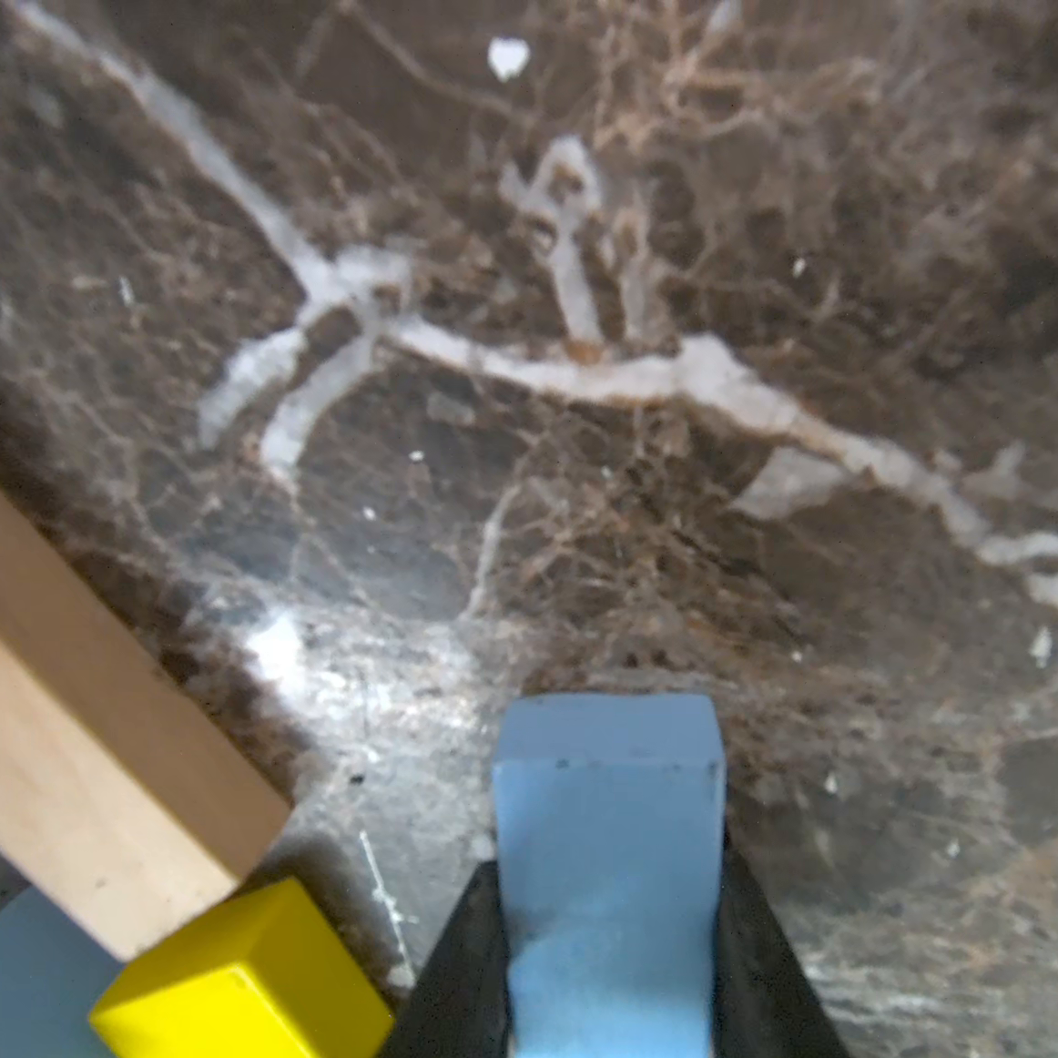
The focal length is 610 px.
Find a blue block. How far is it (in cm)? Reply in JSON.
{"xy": [605, 768], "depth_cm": 7.5}
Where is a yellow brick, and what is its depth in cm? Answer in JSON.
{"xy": [246, 1007], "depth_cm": 8.8}
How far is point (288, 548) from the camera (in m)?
0.08
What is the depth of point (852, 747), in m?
0.09
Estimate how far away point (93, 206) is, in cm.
7.2
